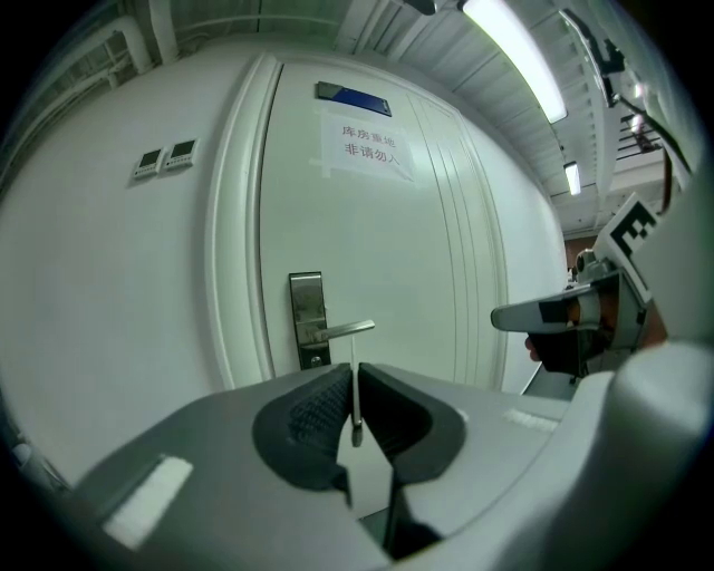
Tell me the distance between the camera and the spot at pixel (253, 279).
About 30.4 centimetres from the camera.
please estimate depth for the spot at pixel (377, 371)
Looks like 9.1 centimetres.
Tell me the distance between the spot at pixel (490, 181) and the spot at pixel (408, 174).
Estimated: 62.6 centimetres.
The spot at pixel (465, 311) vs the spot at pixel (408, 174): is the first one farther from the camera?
Yes.
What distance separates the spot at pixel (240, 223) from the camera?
Roughly 29.0 centimetres from the viewpoint.
